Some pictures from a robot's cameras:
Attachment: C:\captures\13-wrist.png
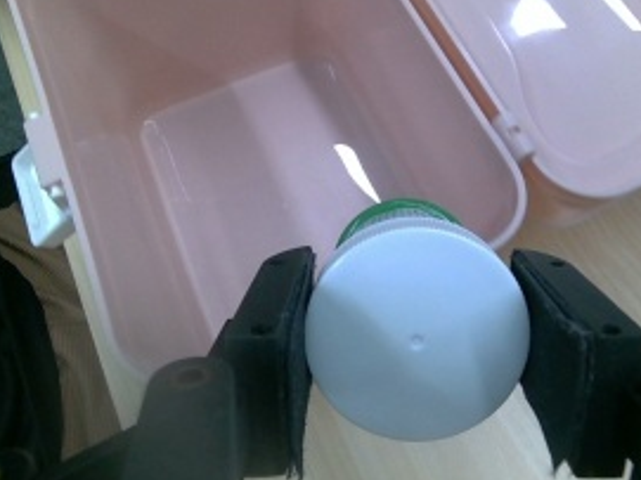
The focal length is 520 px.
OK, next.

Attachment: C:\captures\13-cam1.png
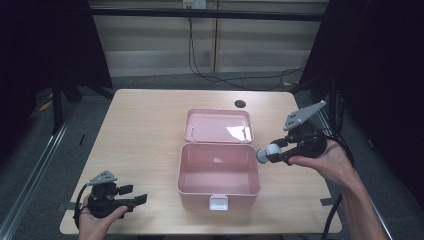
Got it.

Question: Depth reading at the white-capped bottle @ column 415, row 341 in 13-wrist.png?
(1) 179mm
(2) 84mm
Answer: 2

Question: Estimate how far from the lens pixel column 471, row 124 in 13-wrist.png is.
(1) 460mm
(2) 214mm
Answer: 2

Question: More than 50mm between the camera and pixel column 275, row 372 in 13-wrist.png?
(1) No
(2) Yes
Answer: 2

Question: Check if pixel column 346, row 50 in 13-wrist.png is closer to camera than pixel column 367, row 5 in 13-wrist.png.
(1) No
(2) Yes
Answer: 1

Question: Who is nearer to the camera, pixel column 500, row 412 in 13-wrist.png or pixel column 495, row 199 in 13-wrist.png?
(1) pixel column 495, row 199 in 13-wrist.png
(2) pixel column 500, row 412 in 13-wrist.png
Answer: 1

